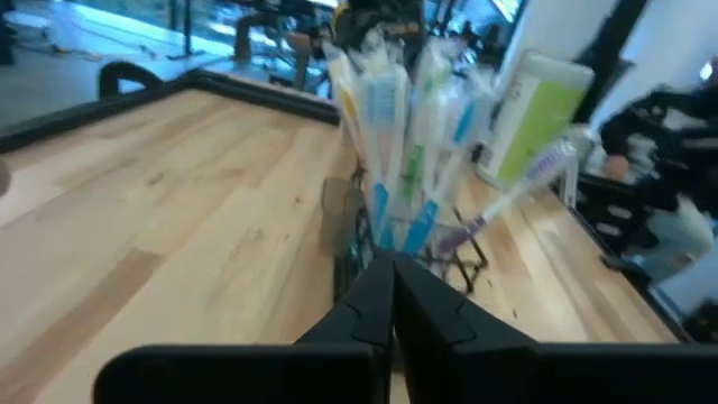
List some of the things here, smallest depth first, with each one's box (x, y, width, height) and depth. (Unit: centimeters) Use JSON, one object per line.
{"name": "wrapped toothbrush", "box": [393, 89, 61, 158], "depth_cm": 20.5}
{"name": "wrapped toothbrush", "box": [438, 126, 159, 129], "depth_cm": 21.1}
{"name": "green and white box", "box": [477, 52, 116, 134], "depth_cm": 52.0}
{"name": "black chair", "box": [98, 62, 65, 37], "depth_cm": 59.7}

